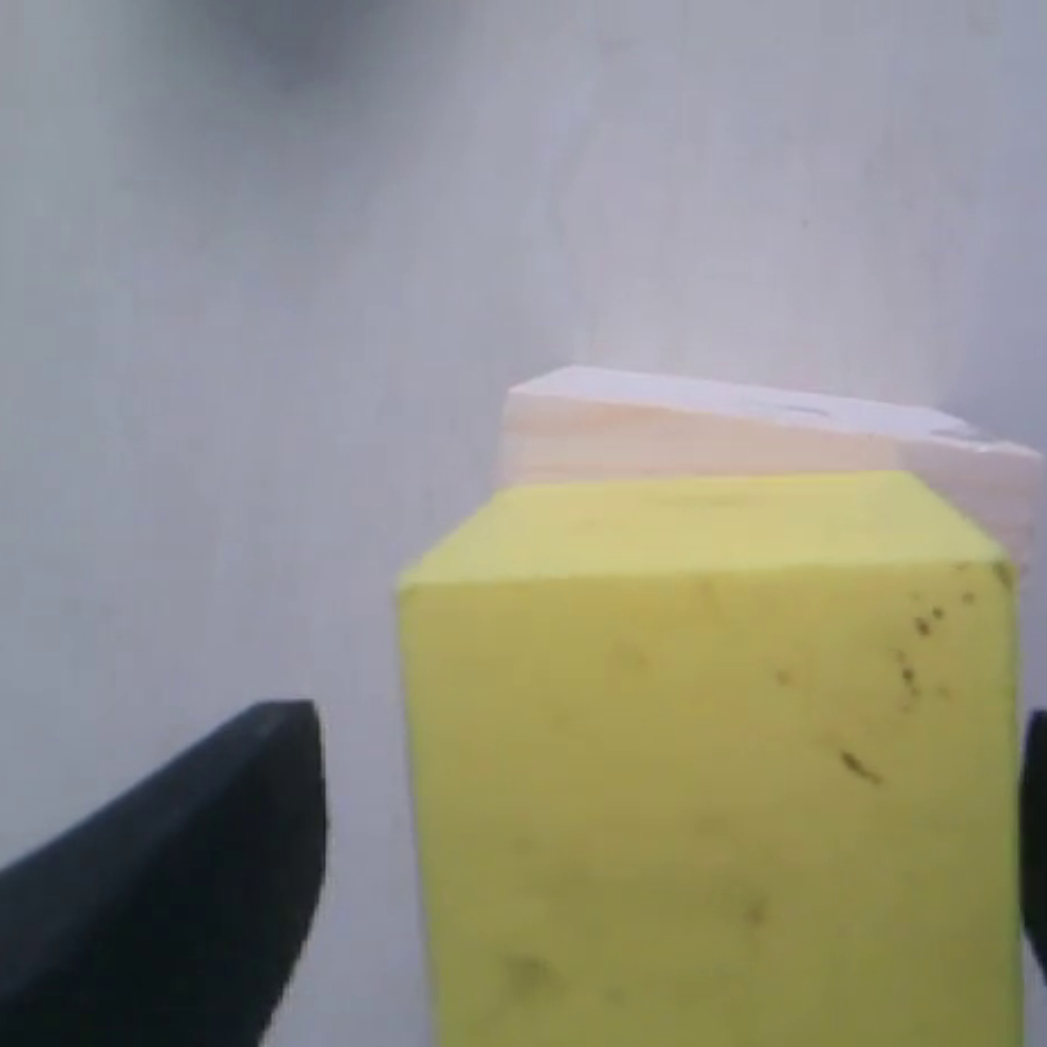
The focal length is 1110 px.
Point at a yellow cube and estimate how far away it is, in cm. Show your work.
Pixel: (713, 729)
Opposite edges: (414, 784), (1015, 778)
Span in the image = sqrt((1015 - 414)^2 + (784 - 778)^2) = 601 px
Actual span ≈ 5.8 cm
Distance = focal length * actual span / span in the image = 1110 * 5.8 / 601 = 10.7 cm
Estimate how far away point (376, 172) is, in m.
0.234
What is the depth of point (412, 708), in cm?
10.7
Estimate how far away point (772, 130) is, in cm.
23.1
